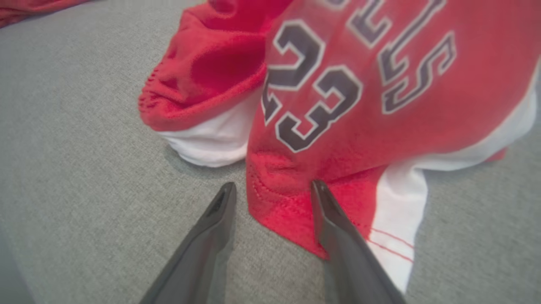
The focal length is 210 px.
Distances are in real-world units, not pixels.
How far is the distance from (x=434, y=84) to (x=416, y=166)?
0.140 ft

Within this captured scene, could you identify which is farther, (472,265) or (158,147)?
(158,147)

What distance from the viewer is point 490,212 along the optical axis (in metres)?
0.084

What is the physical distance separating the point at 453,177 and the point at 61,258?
0.649 ft

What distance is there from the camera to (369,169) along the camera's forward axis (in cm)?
10.0

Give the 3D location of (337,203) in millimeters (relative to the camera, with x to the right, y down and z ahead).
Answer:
(29, 14, 88)

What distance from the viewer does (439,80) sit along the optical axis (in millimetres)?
64

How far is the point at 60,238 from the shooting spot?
0.108 metres

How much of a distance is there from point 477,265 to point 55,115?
262 mm

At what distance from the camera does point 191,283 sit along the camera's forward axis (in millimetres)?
62

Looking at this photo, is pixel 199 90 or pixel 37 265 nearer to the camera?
pixel 199 90

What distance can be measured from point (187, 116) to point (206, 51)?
0.081 ft

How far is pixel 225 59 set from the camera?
78 millimetres

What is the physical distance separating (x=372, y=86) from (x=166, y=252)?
0.349ft

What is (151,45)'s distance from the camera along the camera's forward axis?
0.577 feet

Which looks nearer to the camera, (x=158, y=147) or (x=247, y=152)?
(x=247, y=152)

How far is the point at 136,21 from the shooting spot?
0.206m

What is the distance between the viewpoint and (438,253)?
7.9cm

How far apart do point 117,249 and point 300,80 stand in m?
0.112

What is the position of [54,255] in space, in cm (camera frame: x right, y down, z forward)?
(-11.2, 4.5, 10.4)

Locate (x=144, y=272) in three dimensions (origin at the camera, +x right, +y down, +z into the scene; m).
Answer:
(-0.056, 0.046, 0.092)
